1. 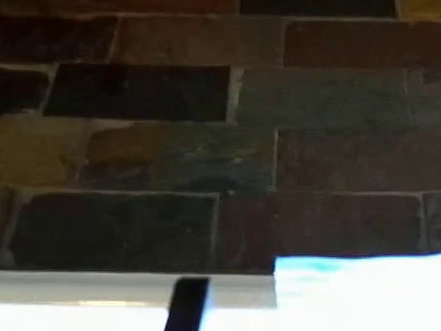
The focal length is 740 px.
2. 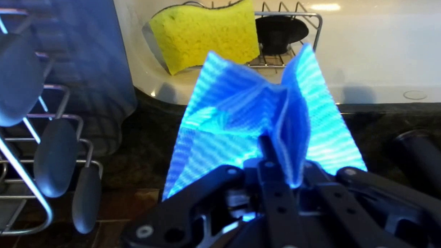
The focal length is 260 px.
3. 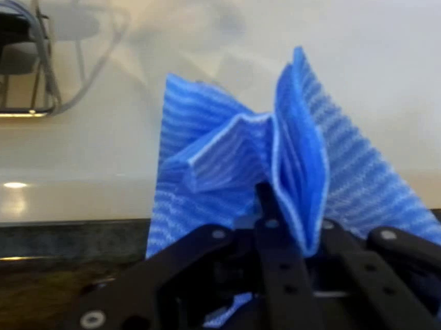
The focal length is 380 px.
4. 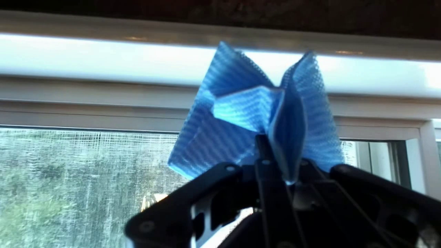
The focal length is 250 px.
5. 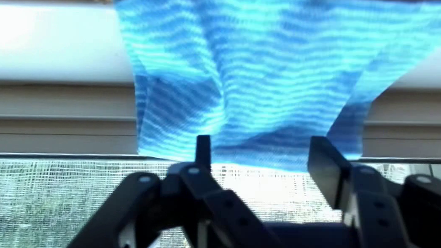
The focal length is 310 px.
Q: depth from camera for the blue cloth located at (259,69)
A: 162mm, roughly.
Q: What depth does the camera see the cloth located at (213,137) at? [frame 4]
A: 164mm, roughly.
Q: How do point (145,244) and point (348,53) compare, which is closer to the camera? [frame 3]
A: That's point (145,244).
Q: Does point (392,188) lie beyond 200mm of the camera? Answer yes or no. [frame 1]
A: yes
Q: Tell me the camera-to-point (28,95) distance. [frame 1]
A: Roughly 421mm from the viewpoint.
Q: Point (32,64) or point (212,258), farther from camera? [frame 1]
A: Looks like point (32,64).
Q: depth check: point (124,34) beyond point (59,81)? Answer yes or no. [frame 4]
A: no
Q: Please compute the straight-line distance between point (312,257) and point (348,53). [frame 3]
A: Straight line: 191mm.
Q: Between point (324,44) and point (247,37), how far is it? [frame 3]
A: I get 55mm.
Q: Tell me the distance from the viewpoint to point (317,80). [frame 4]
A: About 152mm.
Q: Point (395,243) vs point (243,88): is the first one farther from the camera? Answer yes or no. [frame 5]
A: no
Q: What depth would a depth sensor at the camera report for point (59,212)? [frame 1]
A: 360mm.
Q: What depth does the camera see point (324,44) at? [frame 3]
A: That's 266mm.
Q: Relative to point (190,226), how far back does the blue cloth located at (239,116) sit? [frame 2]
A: Just about 60mm.
